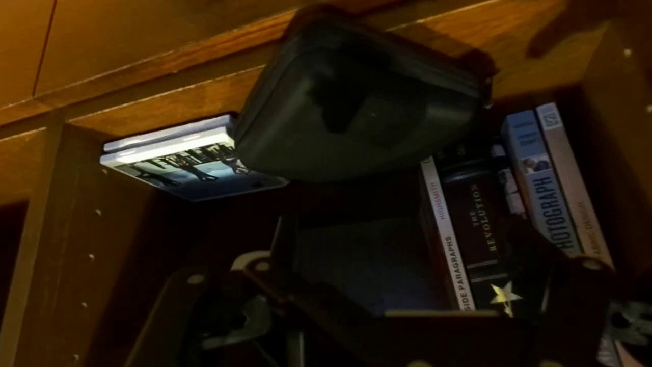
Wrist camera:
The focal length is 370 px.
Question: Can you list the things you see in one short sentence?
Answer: I see a wooden shelf holding a black case, several upright books, and a couple of thin items with a picture on the cover, with parts of my gripper in front.

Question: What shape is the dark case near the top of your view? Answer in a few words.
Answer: Boxy with rounded corners

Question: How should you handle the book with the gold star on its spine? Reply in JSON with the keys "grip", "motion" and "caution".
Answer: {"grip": "hold the spine gently from both sides", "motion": "pull it straight out slowly", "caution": "avoid knocking over the neighbouring books"}

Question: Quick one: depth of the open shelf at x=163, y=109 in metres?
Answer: 0.245 meters

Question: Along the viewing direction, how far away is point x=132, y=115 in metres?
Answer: 0.251 meters

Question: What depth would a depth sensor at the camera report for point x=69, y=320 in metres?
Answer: 0.250 meters

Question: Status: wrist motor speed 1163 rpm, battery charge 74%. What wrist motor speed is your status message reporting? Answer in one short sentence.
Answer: The wrist motor speed is 1163 rpm.

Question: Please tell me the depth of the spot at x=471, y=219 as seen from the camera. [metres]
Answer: 0.288 meters

